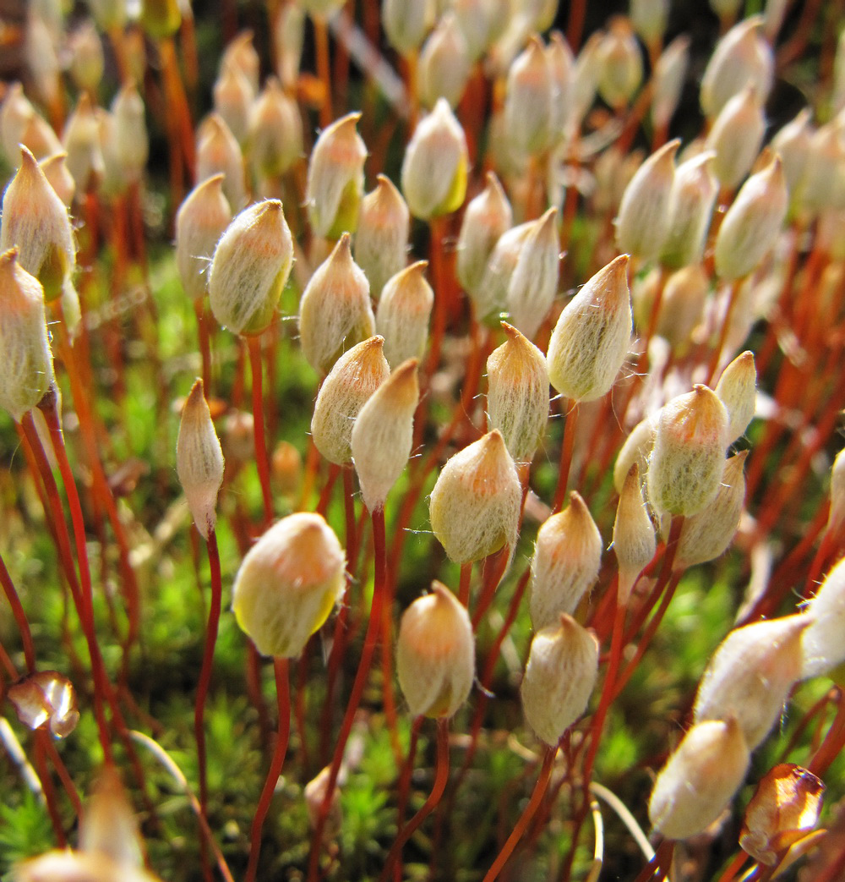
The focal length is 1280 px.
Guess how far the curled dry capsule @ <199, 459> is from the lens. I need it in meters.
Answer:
About 0.056 m
